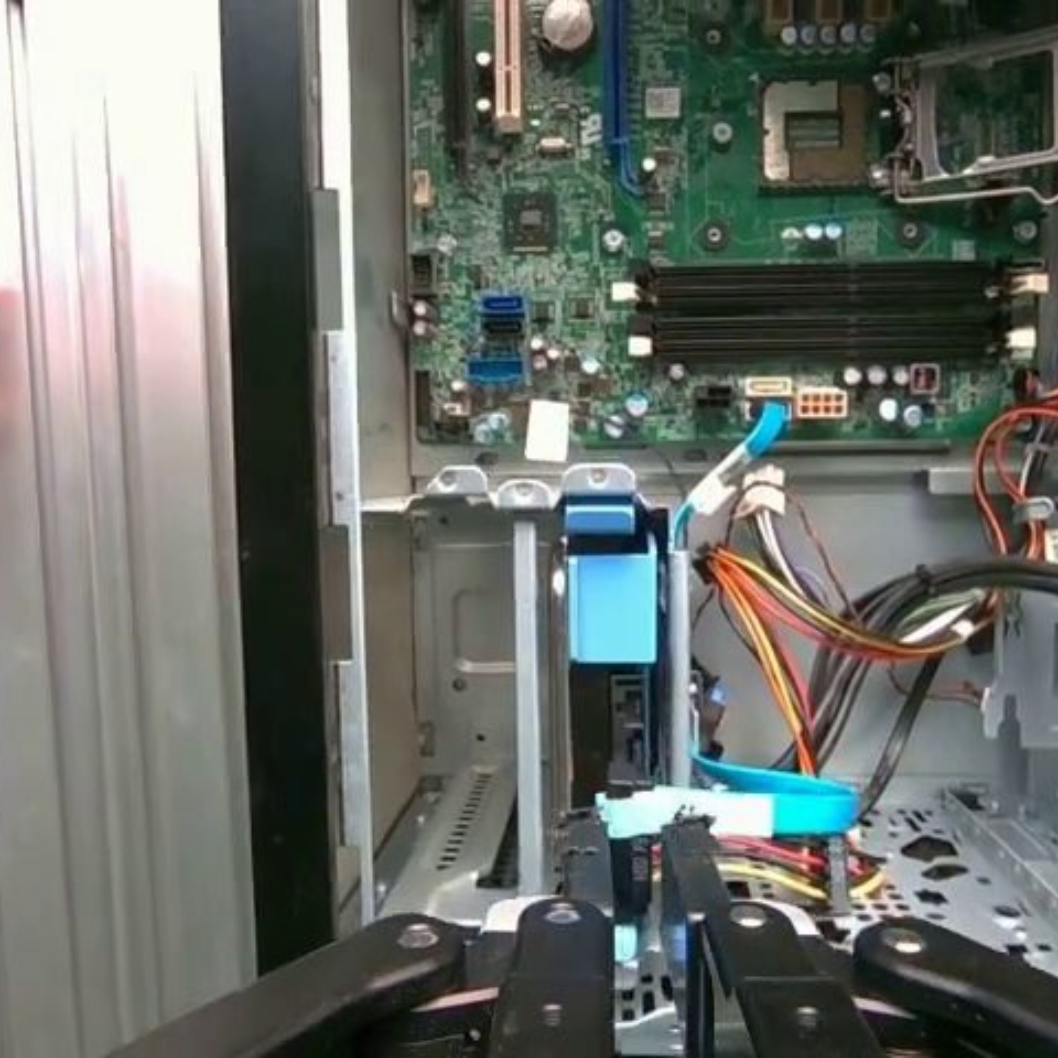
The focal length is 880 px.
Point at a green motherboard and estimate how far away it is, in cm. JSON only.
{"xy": [660, 243], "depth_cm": 34.4}
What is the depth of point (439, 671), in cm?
37.7
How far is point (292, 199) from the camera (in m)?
0.193
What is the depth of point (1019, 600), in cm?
30.6
